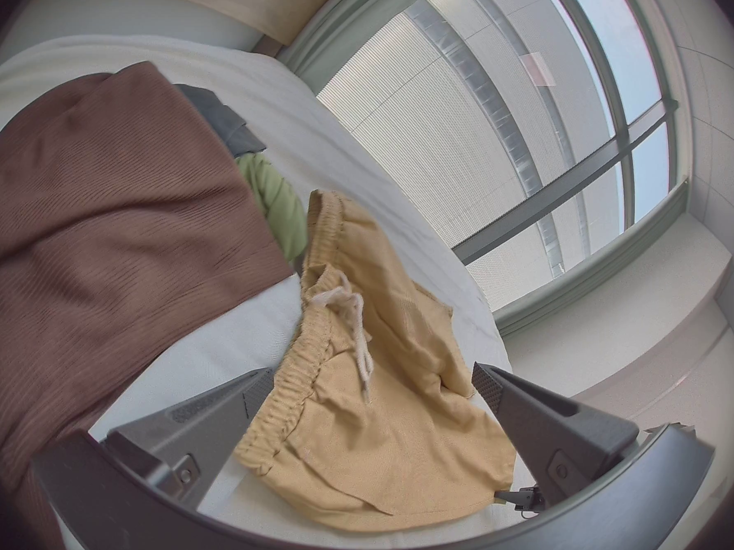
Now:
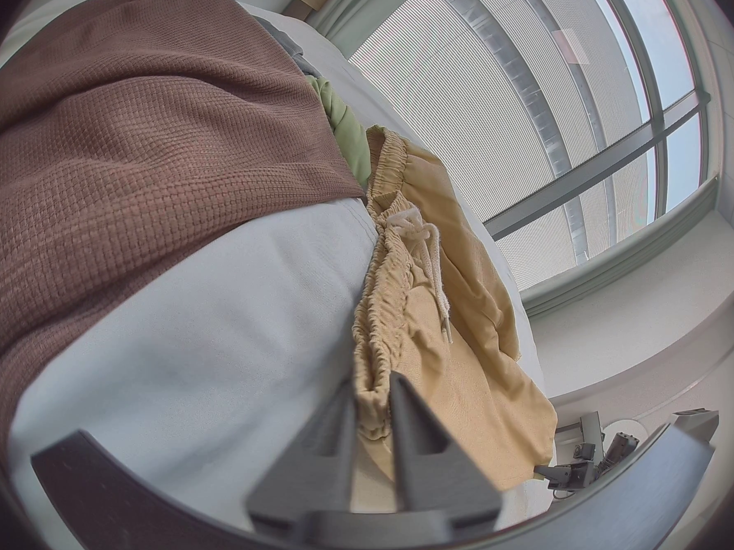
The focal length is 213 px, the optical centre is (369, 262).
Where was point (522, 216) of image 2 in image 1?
[495, 237]
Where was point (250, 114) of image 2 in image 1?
[177, 236]
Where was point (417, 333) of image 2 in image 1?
[327, 399]
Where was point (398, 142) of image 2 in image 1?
[335, 209]
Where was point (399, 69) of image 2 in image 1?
[370, 99]
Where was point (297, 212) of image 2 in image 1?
[221, 316]
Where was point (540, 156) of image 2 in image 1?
[512, 176]
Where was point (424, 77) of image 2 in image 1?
[395, 106]
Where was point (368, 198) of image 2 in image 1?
[304, 269]
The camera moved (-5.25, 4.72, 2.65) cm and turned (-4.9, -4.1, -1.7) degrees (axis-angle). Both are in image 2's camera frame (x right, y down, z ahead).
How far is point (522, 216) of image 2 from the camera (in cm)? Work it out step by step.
In image 1: (495, 237)
Lens distortion: too large to triangulate
Depth by eye ≈ 120.1 cm
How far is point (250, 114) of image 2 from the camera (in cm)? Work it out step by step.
In image 1: (177, 236)
Lens distortion: too large to triangulate
Depth by eye ≈ 8.8 cm
